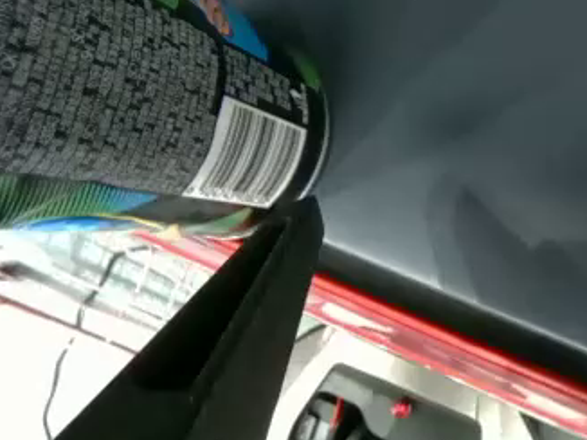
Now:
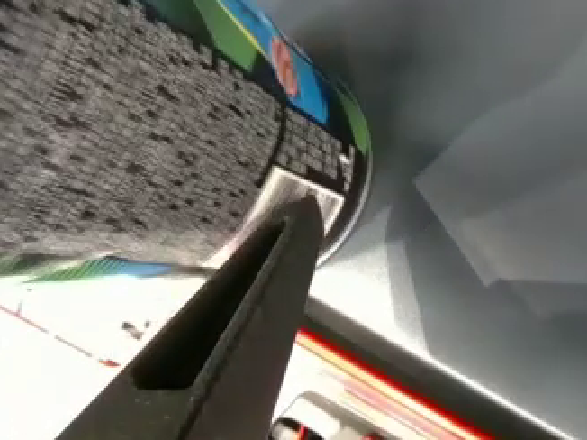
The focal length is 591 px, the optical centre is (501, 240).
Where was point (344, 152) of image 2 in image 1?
[295, 88]
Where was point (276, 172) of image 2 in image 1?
[228, 101]
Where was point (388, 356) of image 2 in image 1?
[361, 263]
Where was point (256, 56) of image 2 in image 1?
out of view
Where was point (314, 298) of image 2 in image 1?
hidden
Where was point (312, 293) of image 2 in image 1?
hidden
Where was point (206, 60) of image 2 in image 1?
out of view
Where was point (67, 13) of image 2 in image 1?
out of view
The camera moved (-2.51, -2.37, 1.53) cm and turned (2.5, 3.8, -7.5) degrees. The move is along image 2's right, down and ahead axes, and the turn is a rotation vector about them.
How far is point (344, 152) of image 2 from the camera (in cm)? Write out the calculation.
In image 1: (295, 88)
Lens distortion: small
With the camera's turn undone = (295, 88) rotated by (-2.5, -3.8, 7.5) degrees = (273, 83)
Parallax in x = 273 - 344 = -71 px
Pixels from centre = 273 - 501 = -228 px
Depth = (focal length × move right - pixels from centre × move ahead) / parallax = (591 × (-2.51) - (-228) × 1.53) / (-71) = (-1483.41 - (-348.84)) / (-71) = -1134.57 / (-71) = 16.0 cm
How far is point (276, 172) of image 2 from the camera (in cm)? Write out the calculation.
In image 1: (228, 101)
Lens distortion: small
With the camera's turn undone = (228, 101) rotated by (-2.5, -3.8, 7.5) degrees = (202, 86)
Parallax in y = 86 - 172 = -86 px
Pixels from centre = 86 - 240 = -154 px
Depth = (focal length × move down - pixels from centre × move ahead) / parallax = (591 × (-2.37) - (-154) × 1.53) / (-86) = (-1400.67 - (-235.62)) / (-86) = -1165.05 / (-86) = 13.5 cm
